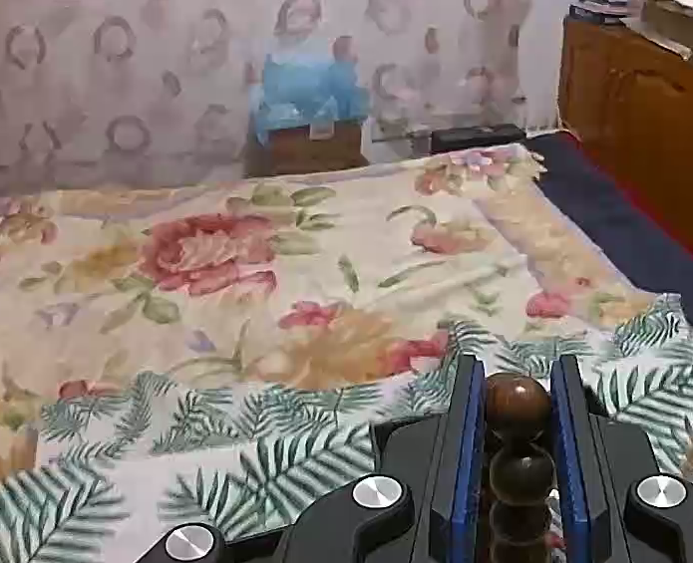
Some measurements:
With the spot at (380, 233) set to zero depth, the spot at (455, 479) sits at -1.11 m.
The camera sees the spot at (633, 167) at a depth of 1.86 m.
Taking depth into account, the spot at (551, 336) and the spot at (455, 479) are 0.84 m apart.
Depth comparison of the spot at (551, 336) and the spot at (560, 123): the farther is the spot at (560, 123).
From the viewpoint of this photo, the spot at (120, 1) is 1.73 m away.
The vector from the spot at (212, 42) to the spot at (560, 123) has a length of 1.36 m.
